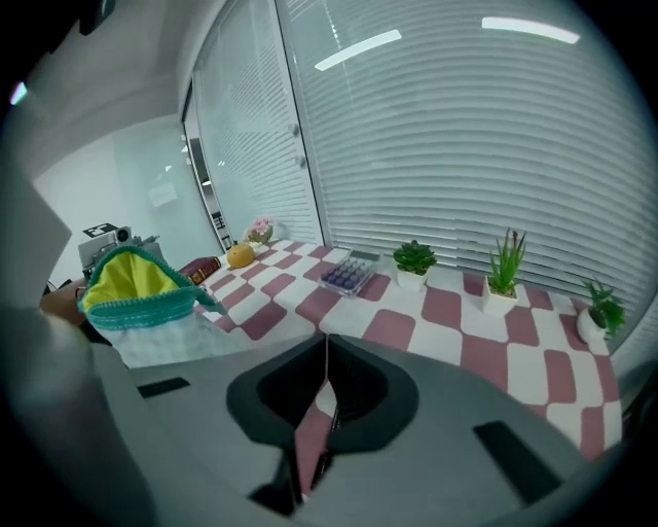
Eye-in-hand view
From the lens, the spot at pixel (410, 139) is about 9.6 inches away.
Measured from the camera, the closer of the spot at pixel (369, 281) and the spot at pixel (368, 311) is the spot at pixel (368, 311).
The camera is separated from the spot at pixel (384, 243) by 16.4 inches.
